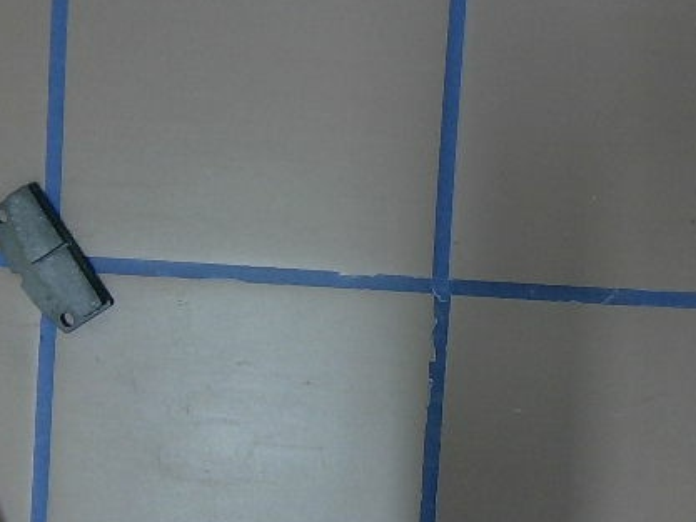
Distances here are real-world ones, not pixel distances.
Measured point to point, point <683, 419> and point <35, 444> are 0.401 meters apart.
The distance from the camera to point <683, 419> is 0.468 meters.
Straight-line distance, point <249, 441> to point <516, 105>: 0.264 meters.
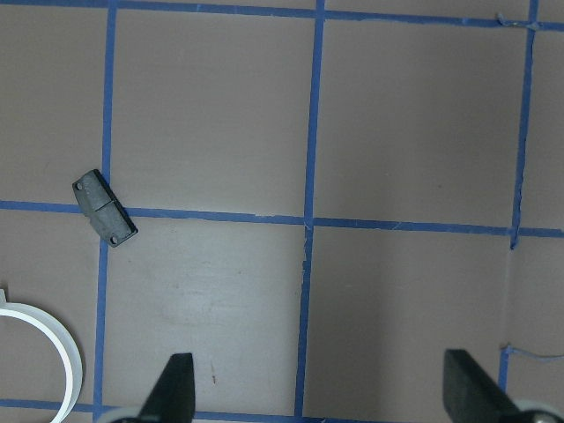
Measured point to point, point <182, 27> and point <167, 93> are 0.078 meters apart.
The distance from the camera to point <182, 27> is 0.473 meters.
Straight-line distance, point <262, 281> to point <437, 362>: 0.231 meters.
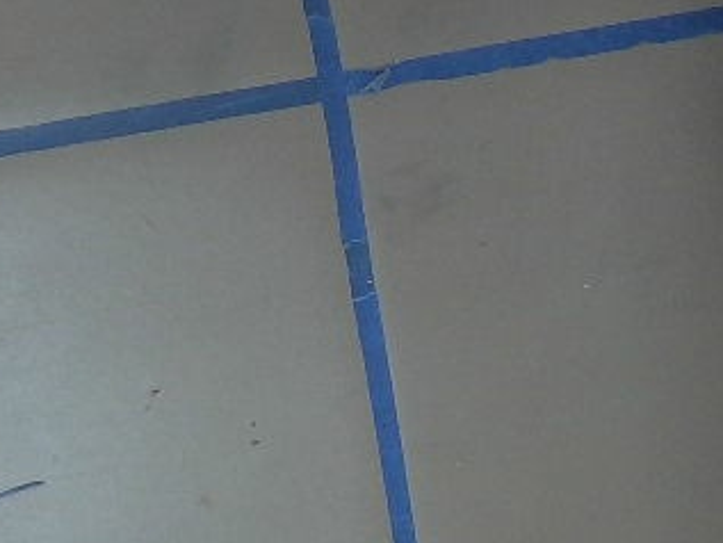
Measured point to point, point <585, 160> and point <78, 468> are 0.248 meters apart.
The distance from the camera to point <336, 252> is 0.436 meters.
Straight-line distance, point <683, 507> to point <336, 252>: 0.190 meters.
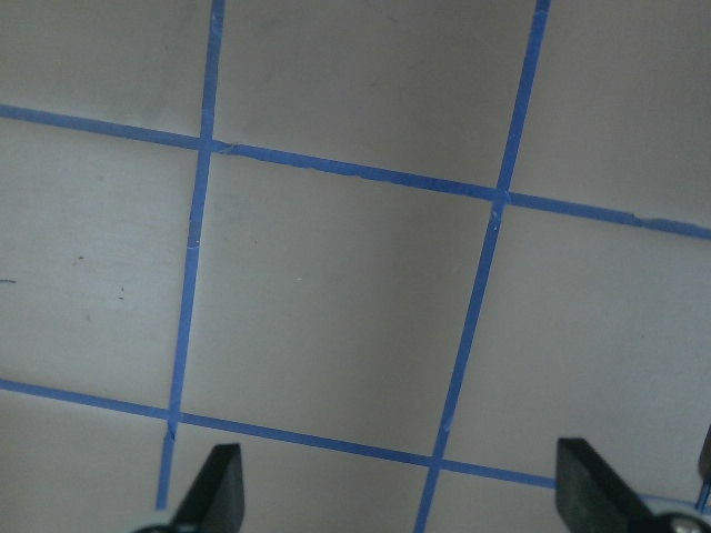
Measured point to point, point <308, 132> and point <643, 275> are 0.295 meters apart.
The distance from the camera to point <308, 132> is 0.406 meters.
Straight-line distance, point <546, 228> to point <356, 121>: 0.174 meters.
